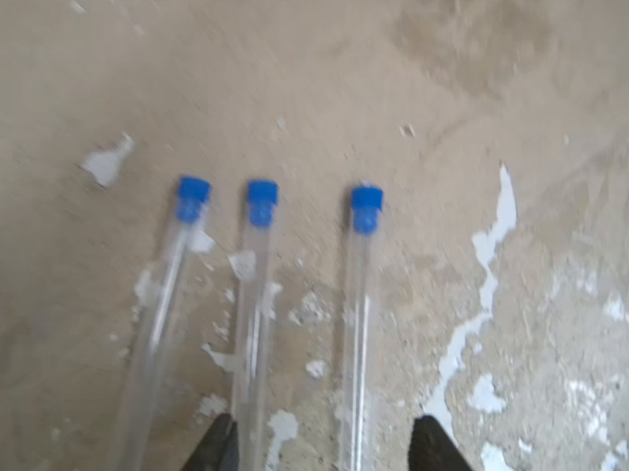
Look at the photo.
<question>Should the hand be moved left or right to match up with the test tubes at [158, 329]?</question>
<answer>left</answer>
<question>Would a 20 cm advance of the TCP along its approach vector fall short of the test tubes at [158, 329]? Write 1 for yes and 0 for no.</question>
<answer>0</answer>
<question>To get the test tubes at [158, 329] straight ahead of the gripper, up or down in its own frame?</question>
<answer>down</answer>
